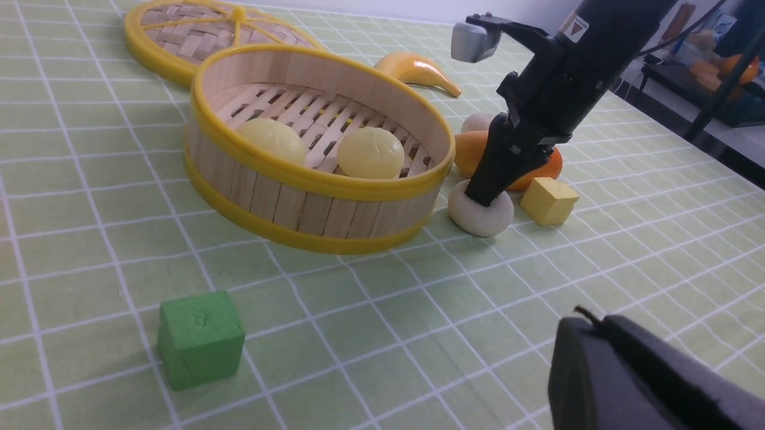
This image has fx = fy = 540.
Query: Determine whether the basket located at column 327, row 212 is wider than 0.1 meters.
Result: Yes.
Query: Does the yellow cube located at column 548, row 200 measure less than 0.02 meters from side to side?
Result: No.
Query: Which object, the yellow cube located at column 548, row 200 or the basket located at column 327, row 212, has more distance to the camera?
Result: The yellow cube.
